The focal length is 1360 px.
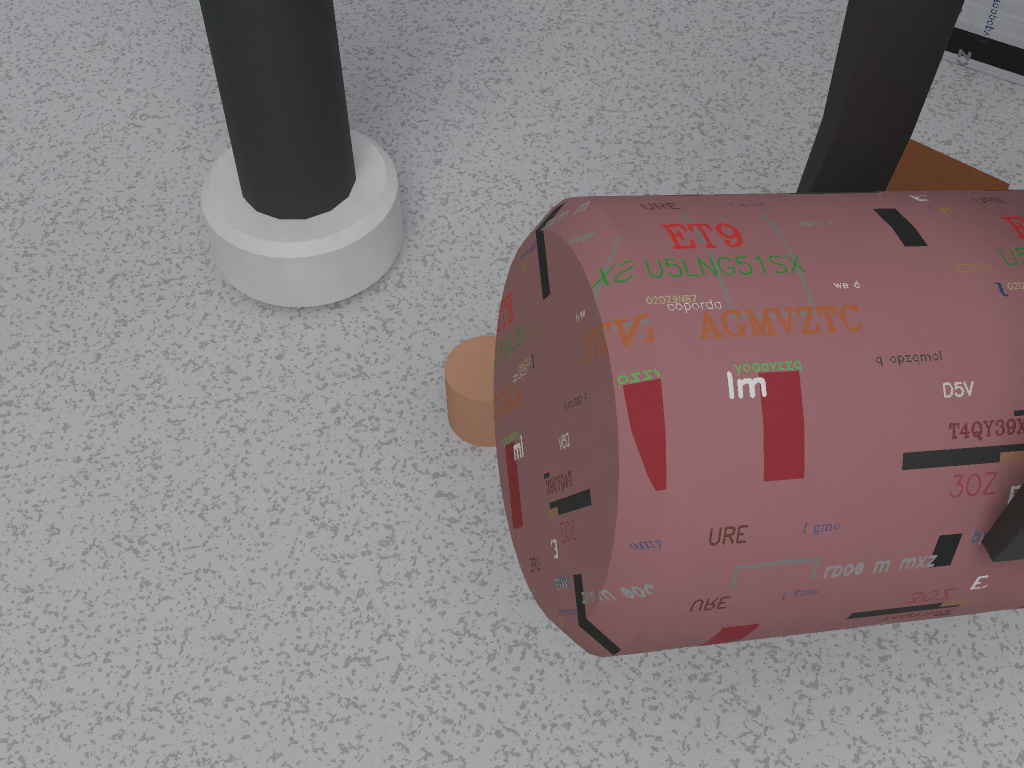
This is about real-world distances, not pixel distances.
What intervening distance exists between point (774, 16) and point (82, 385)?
0.357 m

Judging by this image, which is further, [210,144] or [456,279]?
[210,144]

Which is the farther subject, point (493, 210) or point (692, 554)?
point (493, 210)

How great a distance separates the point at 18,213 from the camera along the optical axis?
55.8 centimetres

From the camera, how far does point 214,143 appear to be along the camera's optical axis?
23.00 inches

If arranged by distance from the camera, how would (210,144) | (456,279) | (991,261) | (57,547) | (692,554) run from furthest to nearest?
(210,144)
(456,279)
(57,547)
(991,261)
(692,554)

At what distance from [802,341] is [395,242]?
1.038ft

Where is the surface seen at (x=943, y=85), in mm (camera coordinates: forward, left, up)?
(604, -192, 133)

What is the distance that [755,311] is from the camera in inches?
9.13

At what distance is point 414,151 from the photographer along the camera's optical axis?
1.903 ft

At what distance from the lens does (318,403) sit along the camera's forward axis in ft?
1.624

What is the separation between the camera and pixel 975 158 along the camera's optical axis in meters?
0.574

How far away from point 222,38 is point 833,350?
0.282 metres

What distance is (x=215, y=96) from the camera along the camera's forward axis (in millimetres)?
604

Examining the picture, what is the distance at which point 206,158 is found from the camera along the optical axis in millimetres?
578

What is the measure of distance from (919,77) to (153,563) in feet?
0.965

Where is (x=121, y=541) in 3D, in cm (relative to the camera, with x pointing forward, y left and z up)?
(45.9, 13.2, -5.3)

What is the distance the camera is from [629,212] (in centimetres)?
24.5

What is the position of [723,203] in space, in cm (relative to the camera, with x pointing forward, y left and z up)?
(25.5, -4.0, 3.4)

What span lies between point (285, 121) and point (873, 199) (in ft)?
0.847

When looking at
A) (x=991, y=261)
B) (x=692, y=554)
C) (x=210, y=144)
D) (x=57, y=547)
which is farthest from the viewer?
(x=210, y=144)

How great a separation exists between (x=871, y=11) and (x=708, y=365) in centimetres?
9.0

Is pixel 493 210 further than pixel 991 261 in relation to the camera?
Yes
